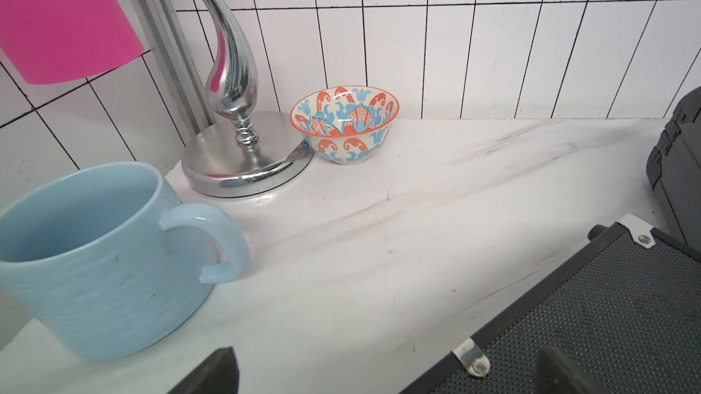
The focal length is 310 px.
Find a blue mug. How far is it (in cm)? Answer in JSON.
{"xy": [99, 249], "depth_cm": 16.3}
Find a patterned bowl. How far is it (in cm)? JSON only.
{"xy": [342, 119], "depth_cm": 39.0}
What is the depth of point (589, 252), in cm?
16.9
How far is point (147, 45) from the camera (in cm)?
37.5
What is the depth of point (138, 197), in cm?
22.3
